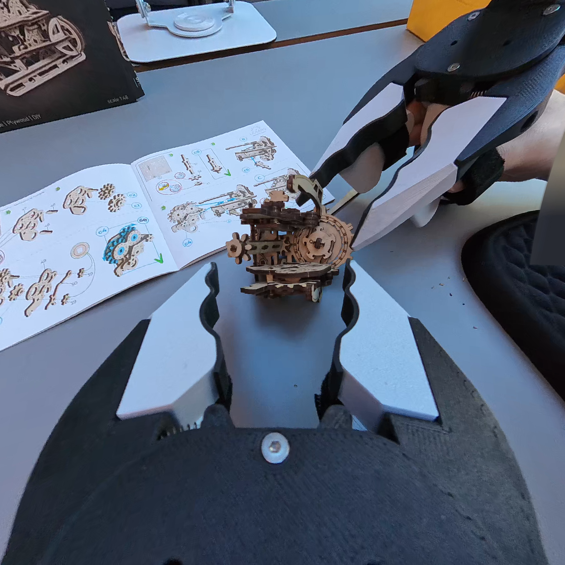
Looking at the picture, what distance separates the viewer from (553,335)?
151mm

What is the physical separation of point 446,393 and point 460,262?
174mm

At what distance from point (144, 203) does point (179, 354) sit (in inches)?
7.64

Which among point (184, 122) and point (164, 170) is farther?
point (184, 122)

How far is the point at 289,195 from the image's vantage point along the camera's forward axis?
0.221 m

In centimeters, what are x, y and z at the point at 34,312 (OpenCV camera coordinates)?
(-17.8, 2.2, 17.0)

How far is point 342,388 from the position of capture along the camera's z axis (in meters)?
0.071

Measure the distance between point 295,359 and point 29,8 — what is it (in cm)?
36.8

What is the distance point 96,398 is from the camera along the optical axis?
0.208ft

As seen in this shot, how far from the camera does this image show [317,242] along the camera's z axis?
0.505 feet

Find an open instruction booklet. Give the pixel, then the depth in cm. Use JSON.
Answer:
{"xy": [122, 229], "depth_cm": 19.8}

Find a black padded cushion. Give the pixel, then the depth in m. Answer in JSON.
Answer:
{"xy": [519, 290], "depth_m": 0.164}

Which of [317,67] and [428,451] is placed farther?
[317,67]

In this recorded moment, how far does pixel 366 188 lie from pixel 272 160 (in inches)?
4.08

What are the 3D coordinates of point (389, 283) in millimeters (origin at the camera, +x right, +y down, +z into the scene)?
(84, 1, 187)

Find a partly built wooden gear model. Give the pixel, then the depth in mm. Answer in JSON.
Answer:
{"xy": [290, 250], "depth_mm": 156}

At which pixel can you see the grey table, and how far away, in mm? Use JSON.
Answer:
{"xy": [214, 101], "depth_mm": 293}

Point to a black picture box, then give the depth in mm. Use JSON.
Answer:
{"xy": [46, 61], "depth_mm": 231}

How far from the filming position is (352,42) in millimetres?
369

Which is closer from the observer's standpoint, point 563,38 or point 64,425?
point 64,425

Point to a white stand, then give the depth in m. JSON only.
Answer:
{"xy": [195, 33], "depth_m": 0.355}

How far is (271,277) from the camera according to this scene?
14.2 centimetres

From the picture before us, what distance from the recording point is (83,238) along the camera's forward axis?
19.4 cm
